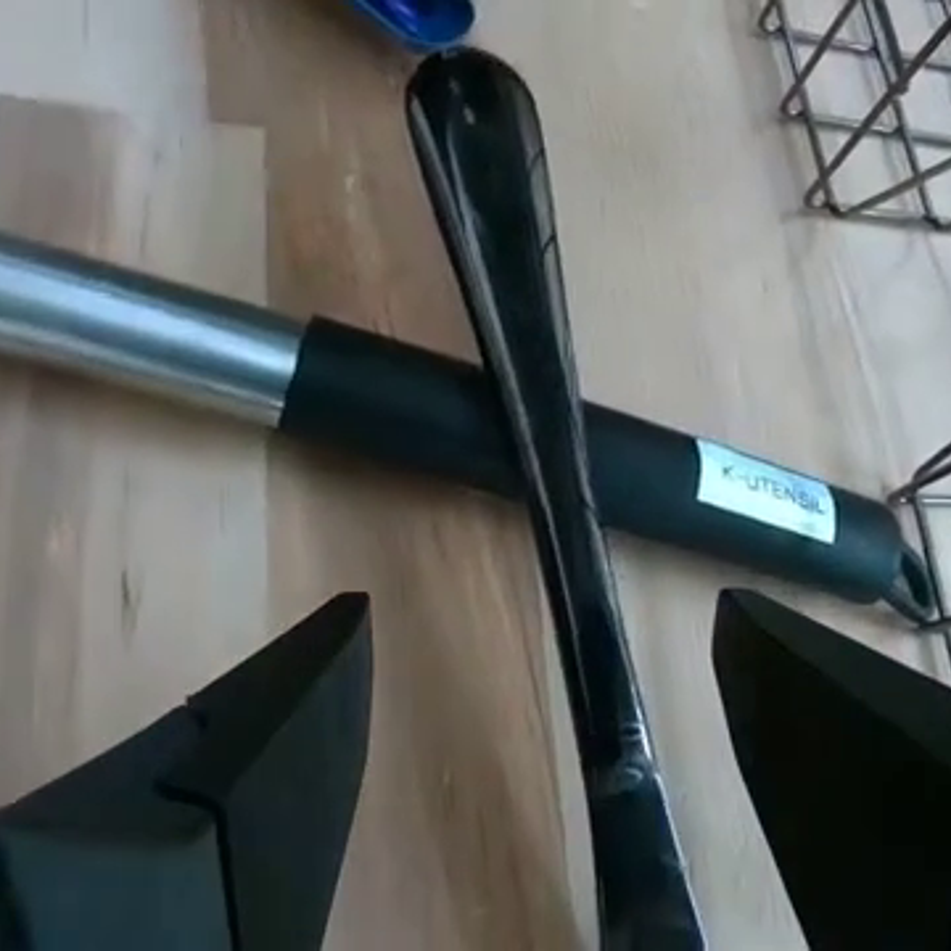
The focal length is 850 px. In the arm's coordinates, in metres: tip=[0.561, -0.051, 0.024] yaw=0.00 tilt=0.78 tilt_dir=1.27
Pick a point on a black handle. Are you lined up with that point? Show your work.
Black handle: at (545, 397)
Spot straight below the gripper: (548, 623)
Error right in the image ≈ -0.002 m
Error up in the image ≈ 0.028 m
Image right, in the arm's axes = (cos(yaw), sin(yaw)) = (cos(0.00), sin(0.00)) = (1.000, 0.000)
Image up, in the arm's axes = (-sin(yaw), cos(yaw)) = (0.000, 1.000)
Move = error right × image right + error up × image up = -0.002 × (1.000, 0.000) + 0.028 × (0.000, 1.000) = (-0.002, 0.028) m
Target = tip + move = (0.561, -0.051) + (-0.002, 0.028) = (0.559, -0.023) m
Distance to move = √((-0.002)² + 0.028²) = 0.028 m
Lined up (within 0.02 m)? 0.028 ≥ 0.02, so no
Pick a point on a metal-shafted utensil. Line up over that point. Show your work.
Metal-shafted utensil: at (143, 334)
Spot straight below the gripper: (548, 623)
Error right in the image ≈ -0.054 m
Error up in the image ≈ 0.032 m
Image right, in the arm's axes = (cos(yaw), sin(yaw)) = (cos(0.00), sin(0.00)) = (1.000, 0.000)
Image up, in the arm's axes = (-sin(yaw), cos(yaw)) = (0.000, 1.000)
Move = error right × image right + error up × image up = -0.054 × (1.000, 0.000) + 0.032 × (0.000, 1.000) = (-0.054, 0.032) m
Target = tip + move = (0.561, -0.051) + (-0.054, 0.032) = (0.507, -0.019) m
Distance to move = √((-0.054)² + 0.032²) = 0.063 m
Lined up before moving (within 0.02 m)? 0.063 ≥ 0.02, so no
